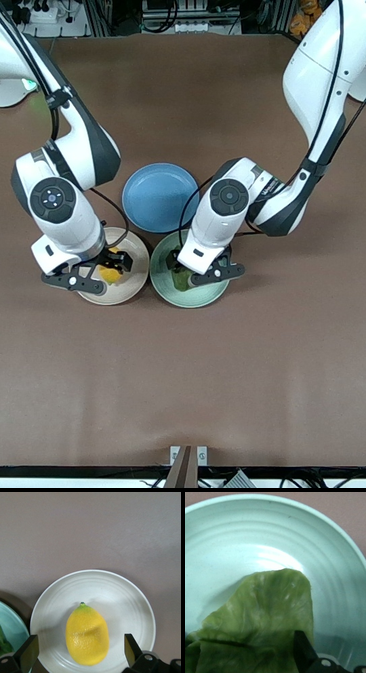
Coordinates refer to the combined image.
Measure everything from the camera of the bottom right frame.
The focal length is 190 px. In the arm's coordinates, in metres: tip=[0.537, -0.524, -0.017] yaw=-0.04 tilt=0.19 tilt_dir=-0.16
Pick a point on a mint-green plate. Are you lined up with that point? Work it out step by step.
Mint-green plate: pixel (190, 566)
Where the gripper would land: (238, 639)
Error right in the picture ~ -0.034 m
Error up in the picture ~ 0.068 m
Picture right, in the arm's axes = (cos(yaw), sin(yaw)) = (cos(-0.04), sin(-0.04)) = (0.999, -0.040)
Picture up, in the arm's axes = (-sin(yaw), cos(yaw)) = (0.040, 0.999)
Move = error right * picture right + error up * picture up = -0.034 * (0.999, -0.040) + 0.068 * (0.040, 0.999) = (-0.031, 0.069) m
New position = tip + move = (0.537, -0.524) + (-0.031, 0.069) = (0.506, -0.455) m
Length of the move = sqrt((-0.031)**2 + 0.069**2) = 0.076 m
Lined up (within 0.02 m)? 0.076 >= 0.02, so no
